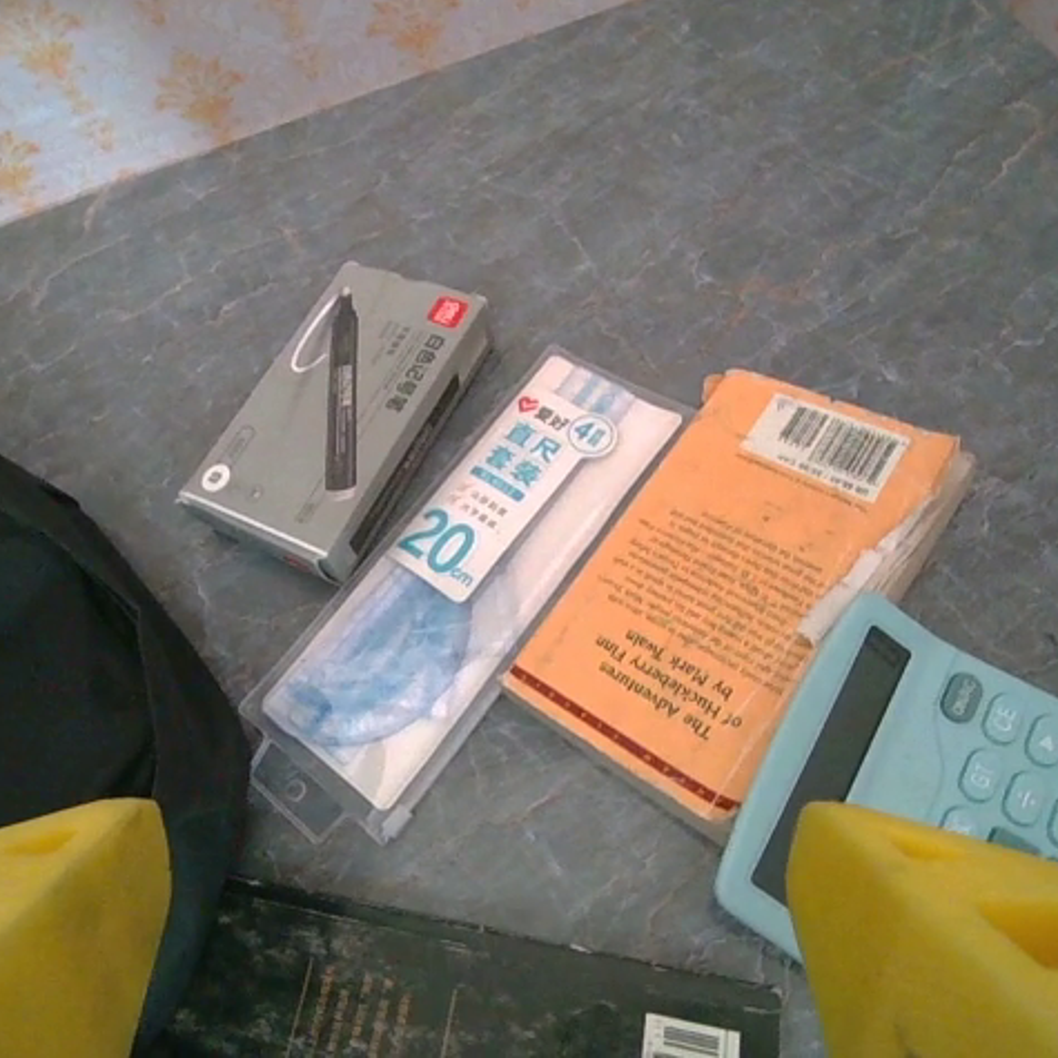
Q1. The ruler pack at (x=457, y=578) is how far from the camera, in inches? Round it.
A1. Maybe 15 in.

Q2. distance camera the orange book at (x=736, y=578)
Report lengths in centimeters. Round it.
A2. 33 cm.

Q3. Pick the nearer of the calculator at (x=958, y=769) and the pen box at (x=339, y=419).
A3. The calculator.

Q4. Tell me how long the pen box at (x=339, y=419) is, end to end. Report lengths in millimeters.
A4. It comes to about 150 mm.

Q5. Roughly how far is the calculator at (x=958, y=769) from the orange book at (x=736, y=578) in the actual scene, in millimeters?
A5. Estimated: 97 mm.

